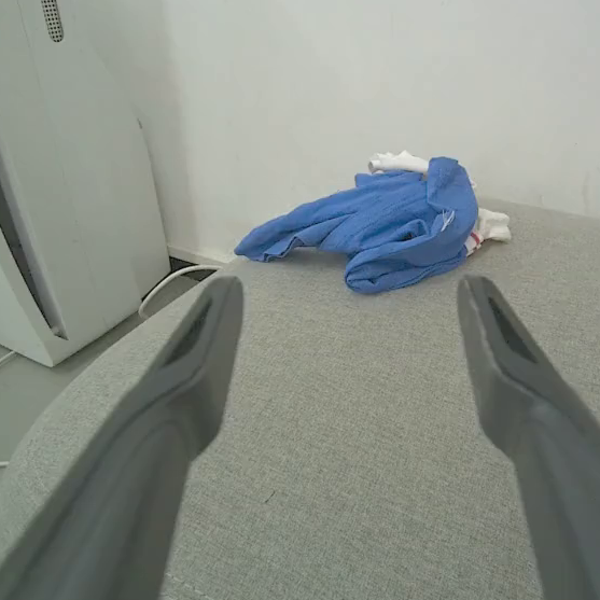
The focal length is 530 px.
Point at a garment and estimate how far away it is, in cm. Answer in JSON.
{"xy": [398, 224], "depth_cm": 44.0}
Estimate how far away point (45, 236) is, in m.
0.836
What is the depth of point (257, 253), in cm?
50.0
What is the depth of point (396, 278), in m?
0.416
